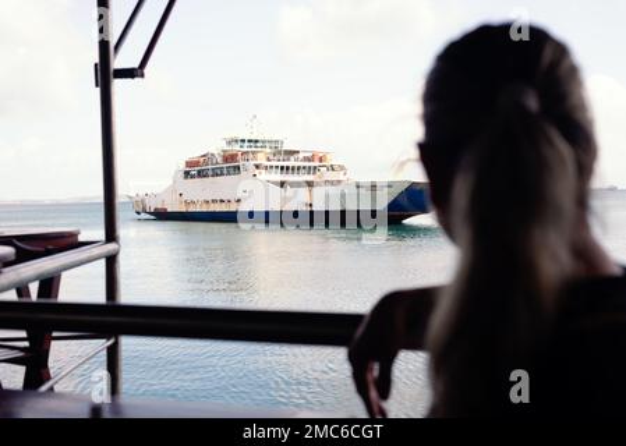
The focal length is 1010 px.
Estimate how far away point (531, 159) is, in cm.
104.3
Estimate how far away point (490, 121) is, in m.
1.069
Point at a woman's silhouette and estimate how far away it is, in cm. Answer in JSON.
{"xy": [506, 241], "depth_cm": 104.8}
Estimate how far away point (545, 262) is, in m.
1.034
